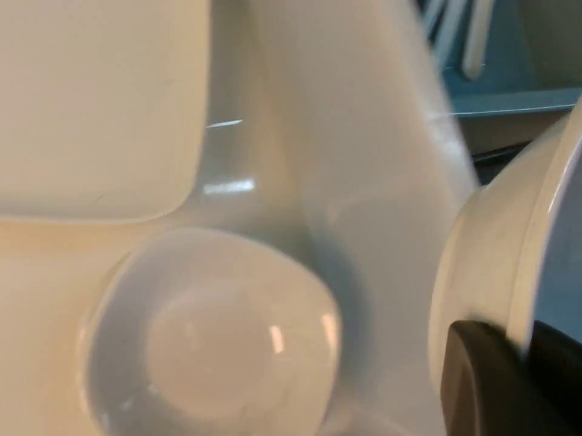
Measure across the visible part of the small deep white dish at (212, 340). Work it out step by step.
Actual span ≈ 12.3 cm
Edge pixels: (87, 332), (339, 332)
Span in pixels = 339 - 87 = 252 px
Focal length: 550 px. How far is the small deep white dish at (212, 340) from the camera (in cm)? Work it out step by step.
Depth = focal length * actual span / span in pixels = 550 * 12.3 / 252 = 26.8 cm
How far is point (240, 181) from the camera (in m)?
0.371
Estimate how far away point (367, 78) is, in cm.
28.2
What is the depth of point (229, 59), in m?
0.384
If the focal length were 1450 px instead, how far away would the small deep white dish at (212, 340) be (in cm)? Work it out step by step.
Depth = focal length * actual span / span in pixels = 1450 * 12.3 / 252 = 70.8 cm
